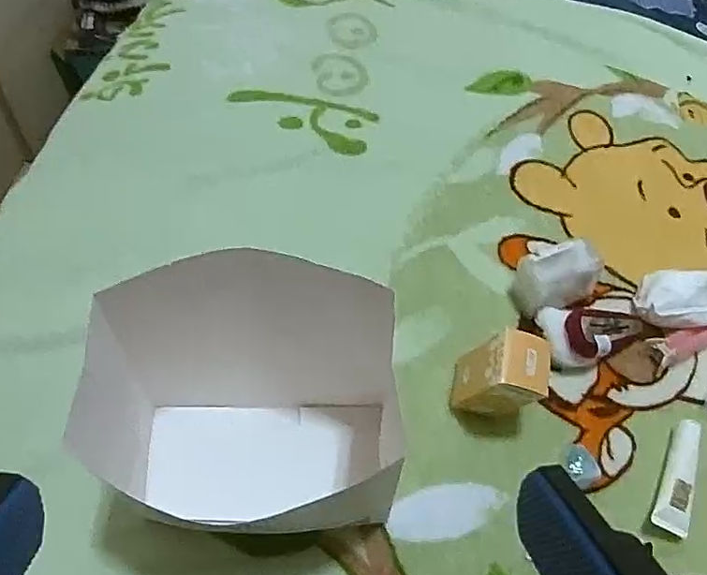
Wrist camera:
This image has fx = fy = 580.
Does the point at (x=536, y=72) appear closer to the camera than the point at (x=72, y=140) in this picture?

no

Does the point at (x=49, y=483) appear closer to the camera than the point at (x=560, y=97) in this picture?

yes

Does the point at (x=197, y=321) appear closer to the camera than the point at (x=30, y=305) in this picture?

yes

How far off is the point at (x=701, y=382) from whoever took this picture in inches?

It's 19.7 inches away.

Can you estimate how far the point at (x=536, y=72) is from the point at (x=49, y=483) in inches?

I get 30.6 inches.

